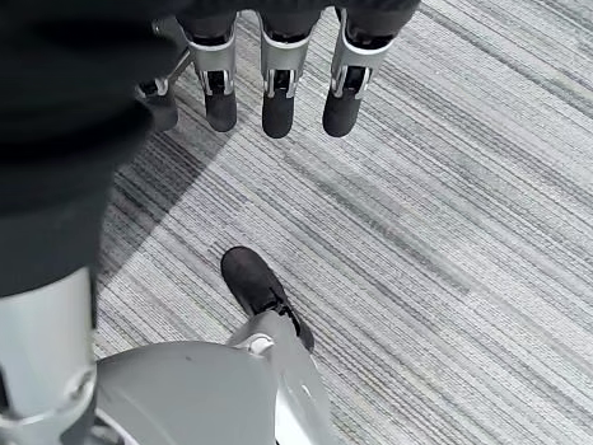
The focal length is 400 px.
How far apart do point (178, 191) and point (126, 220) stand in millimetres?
93

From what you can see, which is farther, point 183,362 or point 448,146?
point 448,146

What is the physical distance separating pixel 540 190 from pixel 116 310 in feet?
2.106

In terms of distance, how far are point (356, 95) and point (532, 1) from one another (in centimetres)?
66.9

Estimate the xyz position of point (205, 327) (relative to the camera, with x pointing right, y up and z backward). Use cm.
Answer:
(-13.2, -15.3, -57.0)

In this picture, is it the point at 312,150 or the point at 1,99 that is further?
the point at 312,150

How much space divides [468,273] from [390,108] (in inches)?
10.55

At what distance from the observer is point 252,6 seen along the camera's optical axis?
0.280 ft

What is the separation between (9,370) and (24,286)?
0.019 metres

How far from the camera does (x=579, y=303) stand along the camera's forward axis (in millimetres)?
605

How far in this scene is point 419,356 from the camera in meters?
0.585

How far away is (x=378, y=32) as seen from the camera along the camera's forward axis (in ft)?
0.386

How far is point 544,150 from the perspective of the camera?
24.85 inches

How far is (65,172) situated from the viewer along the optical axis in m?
0.064

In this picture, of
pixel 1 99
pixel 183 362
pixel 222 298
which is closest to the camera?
pixel 1 99

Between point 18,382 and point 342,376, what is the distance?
548 mm

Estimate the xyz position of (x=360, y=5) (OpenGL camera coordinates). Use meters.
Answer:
(0.013, 0.045, -0.086)

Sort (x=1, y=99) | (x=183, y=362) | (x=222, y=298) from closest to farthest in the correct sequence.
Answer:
(x=1, y=99), (x=183, y=362), (x=222, y=298)

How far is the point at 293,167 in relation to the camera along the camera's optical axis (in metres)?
0.615

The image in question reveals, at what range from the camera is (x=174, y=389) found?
0.490 ft

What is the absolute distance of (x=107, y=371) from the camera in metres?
0.130

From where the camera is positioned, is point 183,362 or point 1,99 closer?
point 1,99

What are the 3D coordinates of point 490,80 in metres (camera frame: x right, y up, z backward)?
(0.287, 0.212, -0.640)
